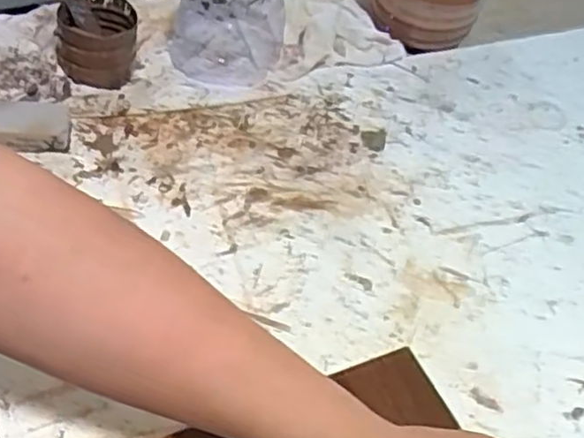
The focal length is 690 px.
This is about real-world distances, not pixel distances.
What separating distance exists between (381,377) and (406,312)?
0.301 feet

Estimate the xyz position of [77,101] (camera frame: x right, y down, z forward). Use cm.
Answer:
(-17.7, -9.7, 55.0)

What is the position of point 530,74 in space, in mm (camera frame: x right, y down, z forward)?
(219, -135, 671)

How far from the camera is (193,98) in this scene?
580 mm

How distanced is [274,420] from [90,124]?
0.331 metres

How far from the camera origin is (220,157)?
1.790ft

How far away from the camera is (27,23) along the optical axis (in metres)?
0.623

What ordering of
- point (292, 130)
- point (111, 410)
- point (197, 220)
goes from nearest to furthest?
point (111, 410) → point (197, 220) → point (292, 130)

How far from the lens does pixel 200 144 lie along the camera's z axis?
55.2 centimetres

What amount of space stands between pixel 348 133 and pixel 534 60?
221 millimetres

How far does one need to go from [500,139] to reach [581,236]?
107 mm

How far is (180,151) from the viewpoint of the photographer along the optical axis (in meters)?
0.543

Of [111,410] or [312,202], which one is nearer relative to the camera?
[111,410]

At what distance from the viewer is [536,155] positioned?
23.67 inches

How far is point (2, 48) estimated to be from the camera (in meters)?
0.581

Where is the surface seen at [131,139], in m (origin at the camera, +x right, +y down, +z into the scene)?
(-0.130, -0.064, 0.542)

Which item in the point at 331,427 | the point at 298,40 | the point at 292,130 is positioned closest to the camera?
the point at 331,427

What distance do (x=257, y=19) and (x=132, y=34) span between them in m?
0.122

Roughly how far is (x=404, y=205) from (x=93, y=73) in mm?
271

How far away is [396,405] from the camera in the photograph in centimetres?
39.4

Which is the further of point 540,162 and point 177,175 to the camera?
point 540,162

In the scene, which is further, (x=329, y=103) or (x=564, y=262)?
(x=329, y=103)

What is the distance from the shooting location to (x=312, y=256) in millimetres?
499
